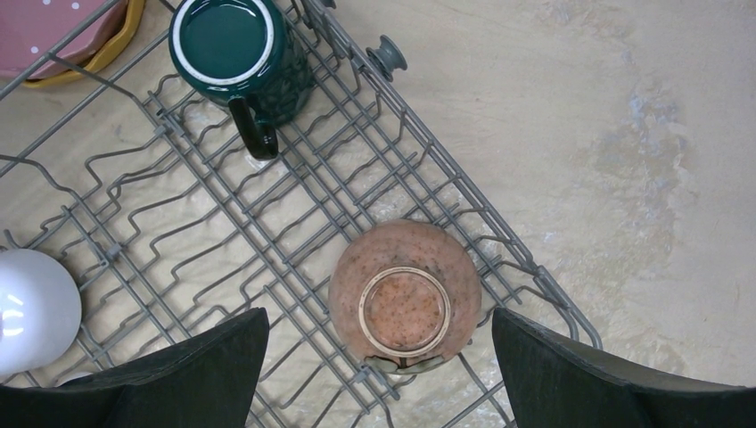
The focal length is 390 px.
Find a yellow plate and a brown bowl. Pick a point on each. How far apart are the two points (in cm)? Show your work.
Yellow plate: pixel (114, 46), depth ~ 34.0 cm
Brown bowl: pixel (405, 280), depth ~ 27.9 cm
Gap in the image plane ~ 32.3 cm
Depth gap = 34.0 - 27.9 = 6.1 cm
Distance = sqrt(gap in the image plane**2 + depth gap**2) = sqrt(32.3**2 + 6.1**2) = 32.9 cm
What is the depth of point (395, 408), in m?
0.353
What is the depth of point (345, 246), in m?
0.354
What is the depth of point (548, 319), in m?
0.347
